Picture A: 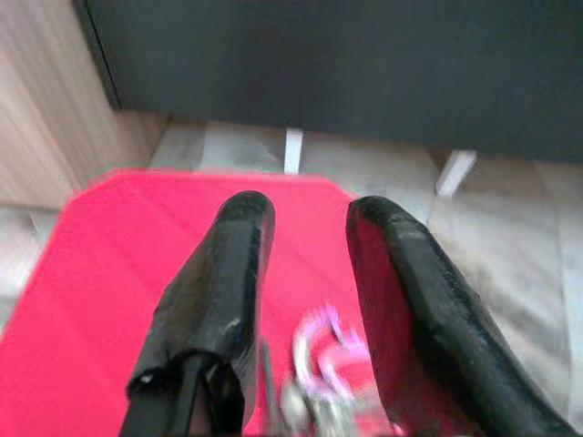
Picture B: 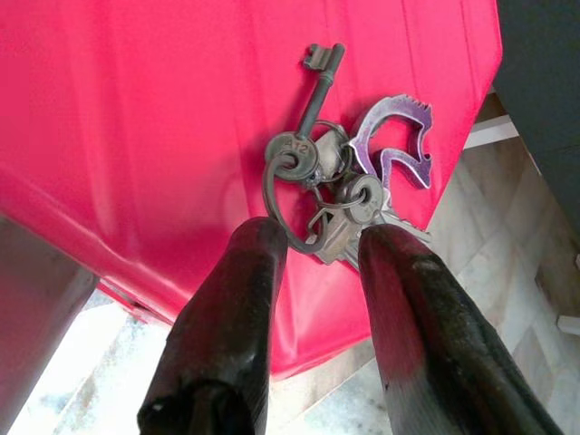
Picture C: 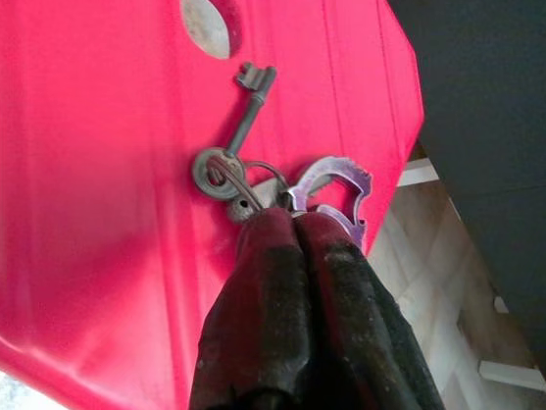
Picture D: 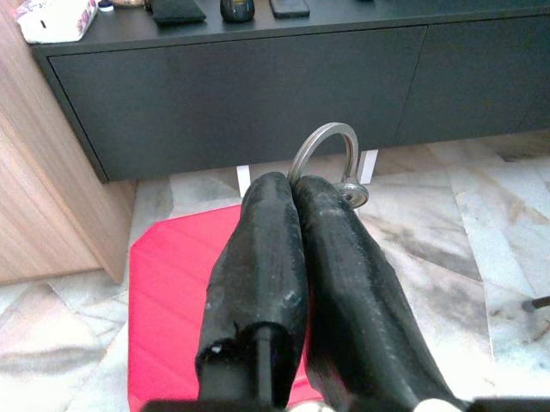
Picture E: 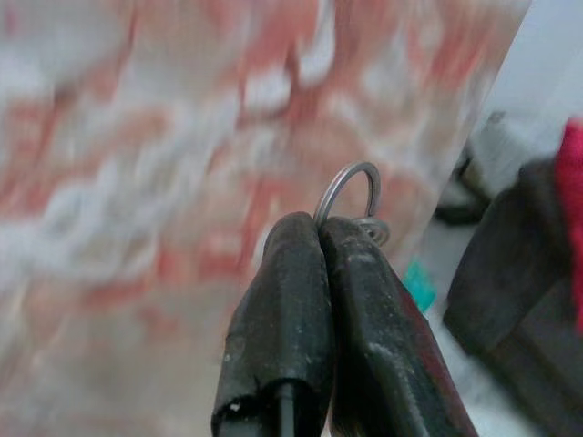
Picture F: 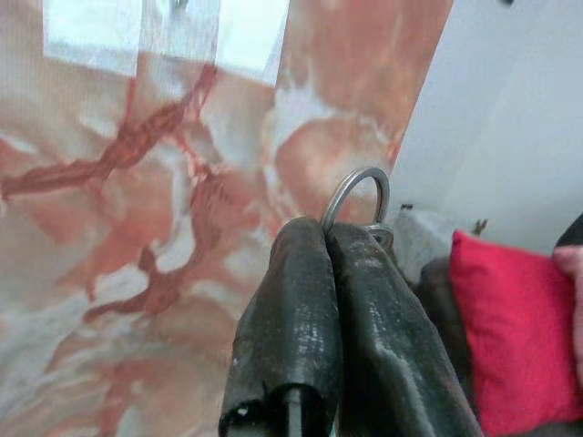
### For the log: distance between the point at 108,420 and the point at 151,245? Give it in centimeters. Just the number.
13.6

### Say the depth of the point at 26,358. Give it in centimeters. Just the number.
19.6

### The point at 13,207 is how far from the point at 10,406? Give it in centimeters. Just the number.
12.5

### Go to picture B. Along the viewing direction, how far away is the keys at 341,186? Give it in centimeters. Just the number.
13.4

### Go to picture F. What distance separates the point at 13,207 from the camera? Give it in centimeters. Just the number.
16.2

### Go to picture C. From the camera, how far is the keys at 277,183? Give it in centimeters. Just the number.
16.0

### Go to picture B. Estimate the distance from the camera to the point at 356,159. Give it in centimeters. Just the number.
13.7

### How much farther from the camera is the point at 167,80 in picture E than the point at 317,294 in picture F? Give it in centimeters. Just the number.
12.9

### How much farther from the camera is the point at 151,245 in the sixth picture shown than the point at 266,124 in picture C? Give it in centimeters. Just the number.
3.9

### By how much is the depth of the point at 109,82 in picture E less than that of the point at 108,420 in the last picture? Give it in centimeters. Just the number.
6.5

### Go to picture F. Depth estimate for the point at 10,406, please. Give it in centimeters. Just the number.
20.5

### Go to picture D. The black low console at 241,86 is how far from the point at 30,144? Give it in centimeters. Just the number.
37.1

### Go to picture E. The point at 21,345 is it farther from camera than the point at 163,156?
Yep

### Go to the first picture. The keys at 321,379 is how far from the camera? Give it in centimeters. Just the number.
20.1

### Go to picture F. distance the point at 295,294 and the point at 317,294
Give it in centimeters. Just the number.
0.4

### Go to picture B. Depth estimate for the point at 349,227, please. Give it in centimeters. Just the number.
13.4

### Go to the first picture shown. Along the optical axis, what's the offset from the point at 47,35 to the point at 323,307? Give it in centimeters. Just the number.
-24.0

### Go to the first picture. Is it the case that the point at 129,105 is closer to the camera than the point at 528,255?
Yep

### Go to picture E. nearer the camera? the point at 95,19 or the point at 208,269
point at 95,19

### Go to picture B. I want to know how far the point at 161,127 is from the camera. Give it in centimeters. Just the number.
10.6

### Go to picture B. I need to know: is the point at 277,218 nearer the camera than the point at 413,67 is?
Yep

